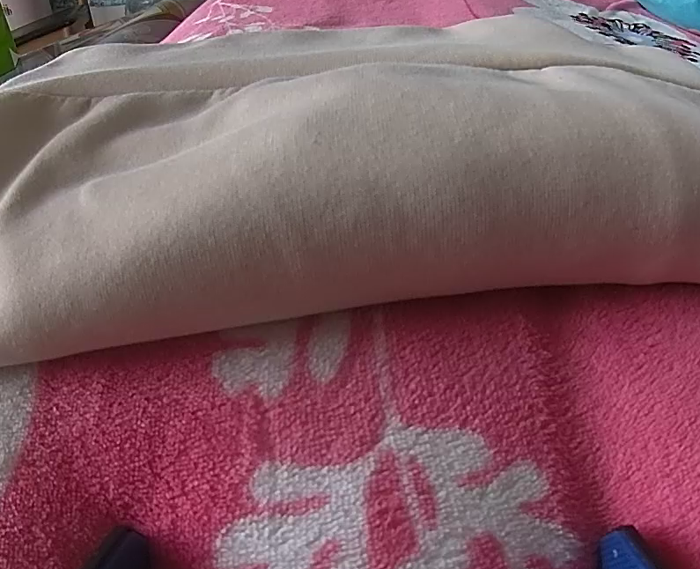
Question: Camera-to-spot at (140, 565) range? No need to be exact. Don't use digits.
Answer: nine centimetres

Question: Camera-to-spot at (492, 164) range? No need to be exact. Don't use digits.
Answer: eleven centimetres

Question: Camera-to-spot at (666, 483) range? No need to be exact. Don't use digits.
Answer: ten centimetres

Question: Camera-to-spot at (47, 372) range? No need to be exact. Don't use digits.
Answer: twelve centimetres

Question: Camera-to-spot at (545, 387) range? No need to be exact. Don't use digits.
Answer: twelve centimetres

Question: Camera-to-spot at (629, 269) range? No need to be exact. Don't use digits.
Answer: thirteen centimetres

